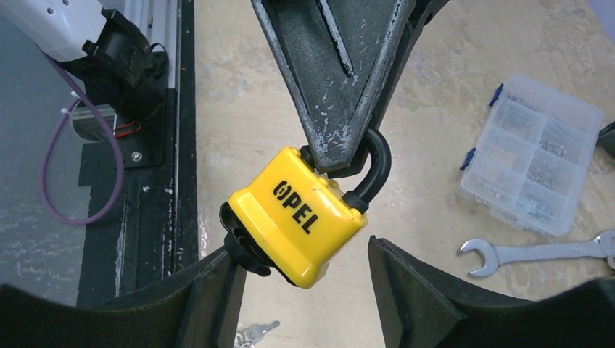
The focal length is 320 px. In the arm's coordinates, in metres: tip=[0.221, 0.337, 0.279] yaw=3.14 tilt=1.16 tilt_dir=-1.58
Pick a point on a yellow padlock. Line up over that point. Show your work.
Yellow padlock: pixel (291, 217)
Where the gripper would land: (308, 255)
Gap right in the picture: about -0.007 m
Gap up in the picture: about 0.008 m
Picture right, in the arm's axes = (cos(yaw), sin(yaw)) = (cos(3.14), sin(3.14)) = (-1.000, 0.002)
Picture up, in the arm's axes = (-sin(yaw), cos(yaw)) = (-0.002, -1.000)
Move = gap right * picture right + gap up * picture up = -0.007 * (-1.000, 0.002) + 0.008 * (-0.002, -1.000) = (0.007, -0.008) m
Target = tip + move = (0.221, 0.337) + (0.007, -0.008) = (0.228, 0.329) m
Length of the move = sqrt(0.007^2 + (-0.008)^2) = 0.011 m
Already lined up (within 0.02 m)? 0.011 < 0.02, so yes
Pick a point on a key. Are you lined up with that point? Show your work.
Key: pixel (257, 330)
Where the gripper would land: (308, 255)
Gap right in the picture: about -0.059 m
Gap up in the picture: about -0.037 m
Picture right, in the arm's axes = (cos(yaw), sin(yaw)) = (cos(3.14), sin(3.14)) = (-1.000, 0.002)
Picture up, in the arm's axes = (-sin(yaw), cos(yaw)) = (-0.002, -1.000)
Move = gap right * picture right + gap up * picture up = -0.059 * (-1.000, 0.002) + (-0.037) * (-0.002, -1.000) = (0.059, 0.037) m
Target = tip + move = (0.221, 0.337) + (0.059, 0.037) = (0.280, 0.374) m
Length of the move = sqrt(0.059^2 + 0.037^2) = 0.070 m
Lined up (within 0.02 m)? 0.070 >= 0.02, so no
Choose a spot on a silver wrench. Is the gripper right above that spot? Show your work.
Silver wrench: pixel (498, 255)
Where the gripper would land: (308, 255)
Gap right in the picture: about 0.247 m
Gap up in the picture: about 0.045 m
Picture right, in the arm's axes = (cos(yaw), sin(yaw)) = (cos(3.14), sin(3.14)) = (-1.000, 0.002)
Picture up, in the arm's axes = (-sin(yaw), cos(yaw)) = (-0.002, -1.000)
Move = gap right * picture right + gap up * picture up = 0.247 * (-1.000, 0.002) + 0.045 * (-0.002, -1.000) = (-0.247, -0.045) m
Target = tip + move = (0.221, 0.337) + (-0.247, -0.045) = (-0.026, 0.292) m
Length of the move = sqrt((-0.247)^2 + (-0.045)^2) = 0.251 m
Lined up (within 0.02 m)? 0.251 >= 0.02, so no
